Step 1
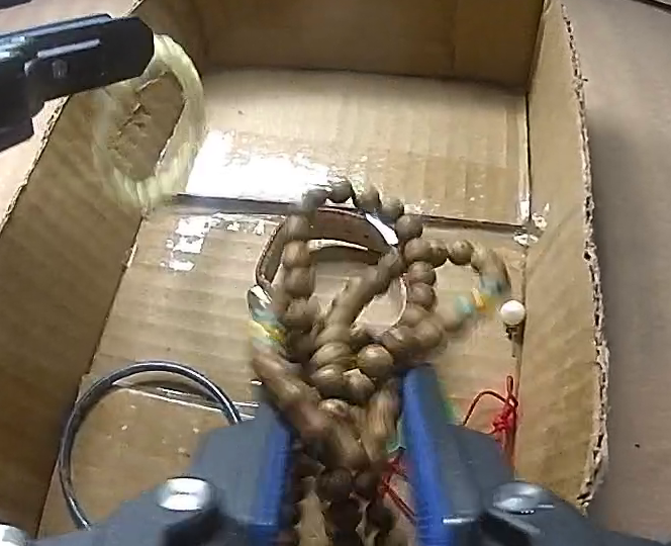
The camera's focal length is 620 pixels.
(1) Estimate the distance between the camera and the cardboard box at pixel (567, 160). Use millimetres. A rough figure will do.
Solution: Relative to the camera, the cardboard box at pixel (567, 160) sits at a depth of 189 mm.
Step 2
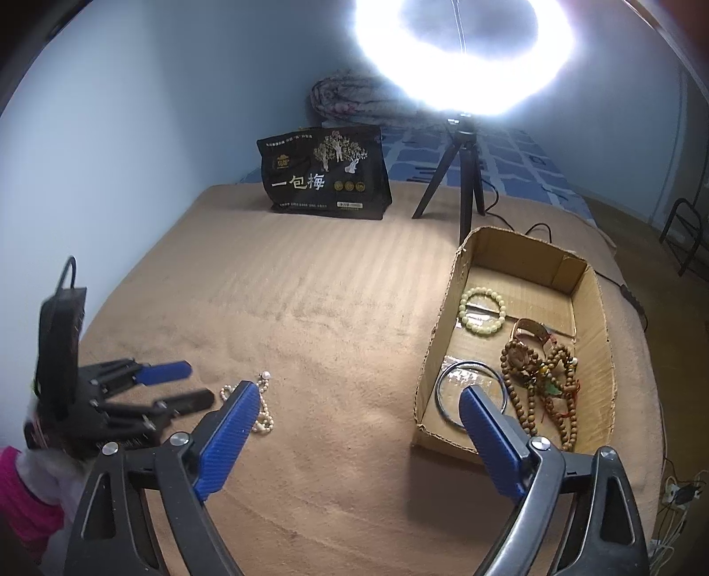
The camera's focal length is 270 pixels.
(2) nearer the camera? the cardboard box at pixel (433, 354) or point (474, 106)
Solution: When the cardboard box at pixel (433, 354) and point (474, 106) are compared by distance to the camera, the closer is the cardboard box at pixel (433, 354).
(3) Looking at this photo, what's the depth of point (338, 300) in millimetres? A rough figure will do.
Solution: Seen from the camera, point (338, 300) lies at a depth of 336 mm.
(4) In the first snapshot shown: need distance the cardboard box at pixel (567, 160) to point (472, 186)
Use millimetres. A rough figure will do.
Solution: The estimated distance from point (472, 186) to the cardboard box at pixel (567, 160) is 55 mm.
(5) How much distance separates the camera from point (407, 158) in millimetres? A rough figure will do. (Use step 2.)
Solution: Along the camera's viewing axis, point (407, 158) is 681 mm out.
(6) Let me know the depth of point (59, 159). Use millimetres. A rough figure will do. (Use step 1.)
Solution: Along the camera's viewing axis, point (59, 159) is 206 mm out.
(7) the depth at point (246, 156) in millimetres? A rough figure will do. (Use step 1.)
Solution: Point (246, 156) is at a depth of 258 mm.
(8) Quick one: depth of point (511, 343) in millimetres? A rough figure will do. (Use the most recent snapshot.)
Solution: Seen from the camera, point (511, 343) lies at a depth of 232 mm.
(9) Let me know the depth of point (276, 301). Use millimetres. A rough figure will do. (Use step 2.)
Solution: The camera is separated from point (276, 301) by 347 mm.
